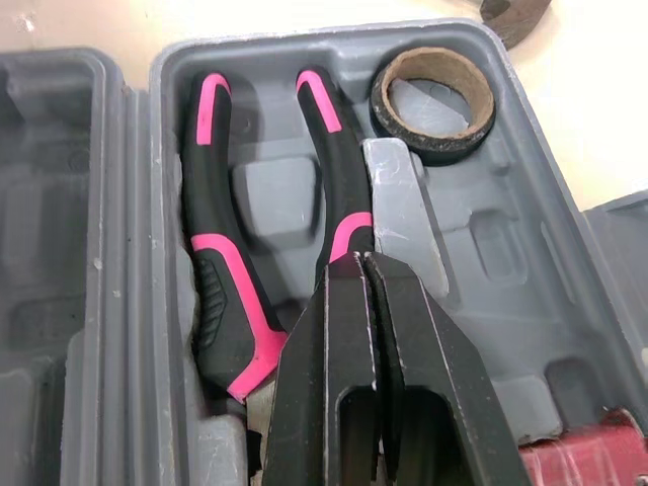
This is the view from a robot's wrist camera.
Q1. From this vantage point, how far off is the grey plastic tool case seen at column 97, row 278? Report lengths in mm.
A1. The camera is 89 millimetres from the grey plastic tool case seen at column 97, row 278.

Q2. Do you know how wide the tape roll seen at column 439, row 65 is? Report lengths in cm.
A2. Maybe 3.7 centimetres.

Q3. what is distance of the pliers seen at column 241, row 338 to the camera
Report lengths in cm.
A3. That's 8.7 centimetres.

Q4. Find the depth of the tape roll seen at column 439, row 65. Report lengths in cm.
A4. The tape roll seen at column 439, row 65 sits about 12.6 centimetres away.

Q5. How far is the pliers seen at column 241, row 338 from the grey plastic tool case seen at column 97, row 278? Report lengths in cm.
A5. My estimate is 3.5 centimetres.

